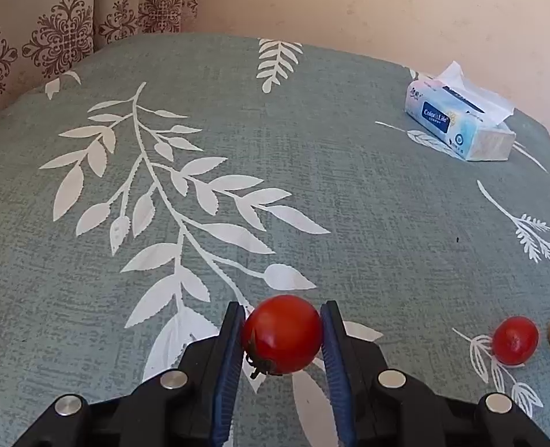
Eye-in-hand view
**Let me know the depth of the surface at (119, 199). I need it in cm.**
The camera is 21.8cm from the surface at (119, 199).

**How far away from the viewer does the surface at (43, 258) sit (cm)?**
The camera is 17.0cm from the surface at (43, 258).

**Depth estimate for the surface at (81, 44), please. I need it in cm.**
I'd estimate 43.3cm.

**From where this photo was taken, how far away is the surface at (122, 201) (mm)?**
Maybe 218mm.

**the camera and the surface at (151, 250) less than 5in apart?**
No

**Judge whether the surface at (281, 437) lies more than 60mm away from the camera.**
Yes

